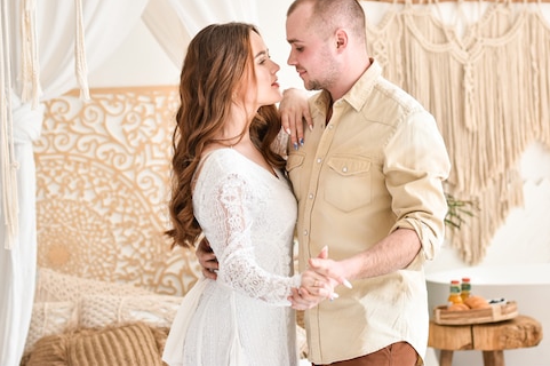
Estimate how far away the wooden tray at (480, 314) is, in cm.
448.8
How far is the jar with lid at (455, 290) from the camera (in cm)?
463.9
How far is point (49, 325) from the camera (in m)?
4.453
